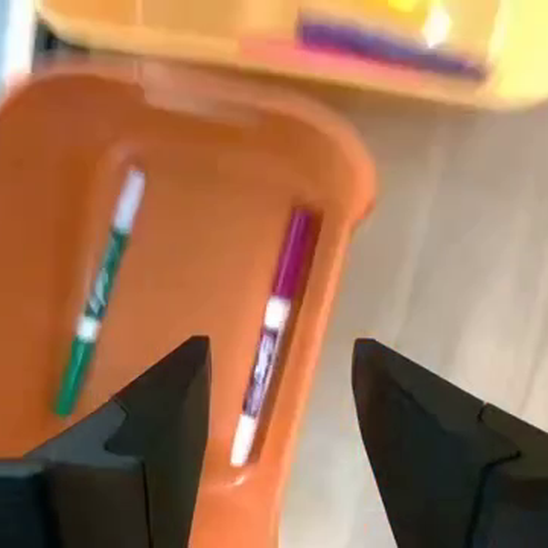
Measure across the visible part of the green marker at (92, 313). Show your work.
Real span ≈ 13.5 cm
Opposite edges: (61, 416), (135, 173)
Span in pixels = √((135 − 61)² + (416 − 173)²) = 254 px
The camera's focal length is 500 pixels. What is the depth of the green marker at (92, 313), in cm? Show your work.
Distance from the camera = focal length × real span / span in pixels = 500 × 13.5 / 254 = 26.6 cm
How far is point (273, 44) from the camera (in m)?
0.233
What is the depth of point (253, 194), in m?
0.242
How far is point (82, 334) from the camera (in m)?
0.253
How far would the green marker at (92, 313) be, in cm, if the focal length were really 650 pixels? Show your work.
Distance from the camera = focal length × real span / span in pixels = 650 × 13.5 / 254 = 34.5 cm
